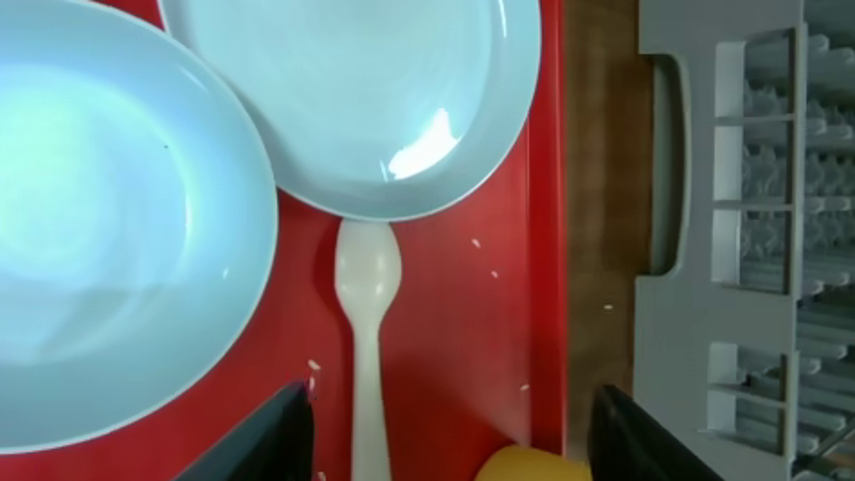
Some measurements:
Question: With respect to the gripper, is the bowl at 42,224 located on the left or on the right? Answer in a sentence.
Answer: For alignment with the bowl at 42,224, the direction of travel is left.

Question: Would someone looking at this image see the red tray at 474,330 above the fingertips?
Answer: Yes.

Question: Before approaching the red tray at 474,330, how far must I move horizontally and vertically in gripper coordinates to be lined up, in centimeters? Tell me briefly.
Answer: It's 1.0 centimeters right and 12.2 centimeters down.

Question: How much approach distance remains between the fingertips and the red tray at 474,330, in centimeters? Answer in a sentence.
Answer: The fingertips would draw level with the red tray at 474,330 after a forward move of 17.8 centimeters.

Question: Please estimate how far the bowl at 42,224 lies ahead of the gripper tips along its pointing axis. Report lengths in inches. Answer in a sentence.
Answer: Along the tool axis, the bowl at 42,224 sits beyond the tool tip by 3.7 inches.

